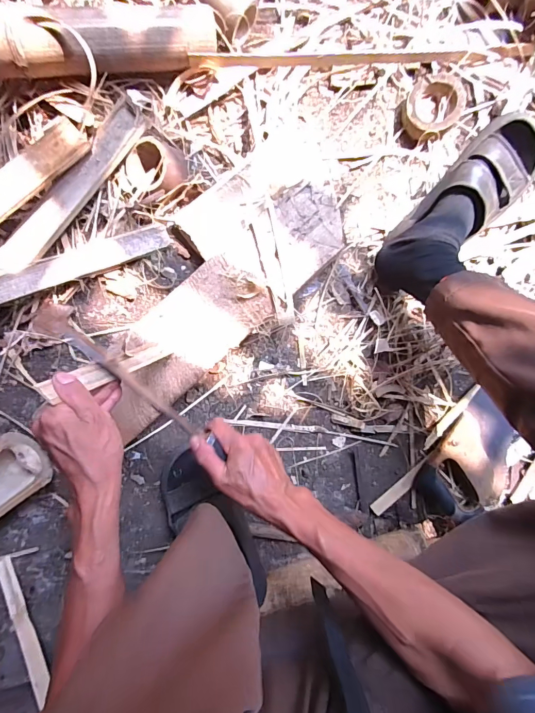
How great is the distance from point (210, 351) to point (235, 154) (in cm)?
32.4

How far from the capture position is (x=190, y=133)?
61.2 centimetres

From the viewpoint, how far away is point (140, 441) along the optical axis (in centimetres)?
59.2

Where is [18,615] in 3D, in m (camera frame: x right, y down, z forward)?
(-0.337, 0.351, 0.524)

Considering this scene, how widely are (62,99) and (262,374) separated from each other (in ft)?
1.662

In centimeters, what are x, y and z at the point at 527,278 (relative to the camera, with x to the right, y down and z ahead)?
(41.6, -12.5, 61.8)

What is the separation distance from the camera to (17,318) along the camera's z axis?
0.583 m

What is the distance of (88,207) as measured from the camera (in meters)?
0.582

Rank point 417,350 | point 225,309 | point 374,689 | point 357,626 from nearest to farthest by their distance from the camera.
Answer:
point 374,689 < point 357,626 < point 225,309 < point 417,350

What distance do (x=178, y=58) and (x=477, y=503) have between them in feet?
2.655

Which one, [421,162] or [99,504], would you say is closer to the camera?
[99,504]

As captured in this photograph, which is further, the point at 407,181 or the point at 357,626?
the point at 407,181

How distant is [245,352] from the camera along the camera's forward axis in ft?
1.986

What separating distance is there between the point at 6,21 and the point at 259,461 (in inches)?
25.09

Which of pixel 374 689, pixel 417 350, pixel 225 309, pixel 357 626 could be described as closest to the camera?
pixel 374 689

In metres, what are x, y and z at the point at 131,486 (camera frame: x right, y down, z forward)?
(-0.210, 0.200, 0.594)

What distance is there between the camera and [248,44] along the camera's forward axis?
24.89 inches

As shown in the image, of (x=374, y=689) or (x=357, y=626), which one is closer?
(x=374, y=689)

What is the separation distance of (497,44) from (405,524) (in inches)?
30.95

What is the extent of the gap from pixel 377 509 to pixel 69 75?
2.624ft

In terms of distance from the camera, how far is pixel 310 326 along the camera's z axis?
2.037 feet

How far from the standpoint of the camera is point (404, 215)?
613 millimetres

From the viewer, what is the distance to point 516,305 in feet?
1.418
